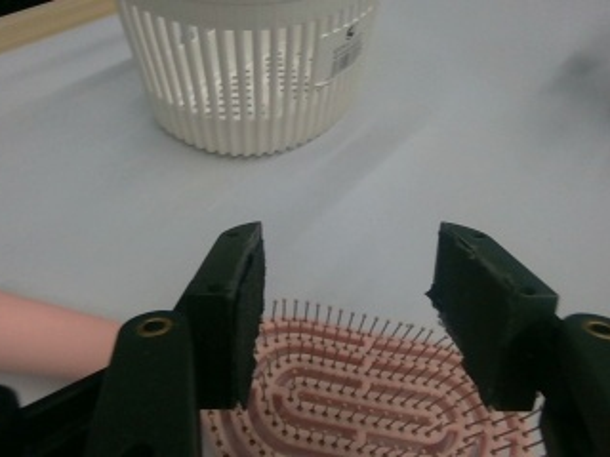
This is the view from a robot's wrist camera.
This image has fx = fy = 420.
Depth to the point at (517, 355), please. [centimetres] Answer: 7.3 cm
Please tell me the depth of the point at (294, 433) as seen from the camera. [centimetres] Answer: 15.3 cm
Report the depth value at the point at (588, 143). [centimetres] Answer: 28.9 cm
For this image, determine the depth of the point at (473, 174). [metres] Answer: 0.261 m
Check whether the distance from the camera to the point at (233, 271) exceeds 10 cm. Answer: no
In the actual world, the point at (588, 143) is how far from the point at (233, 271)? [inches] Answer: 12.1 in
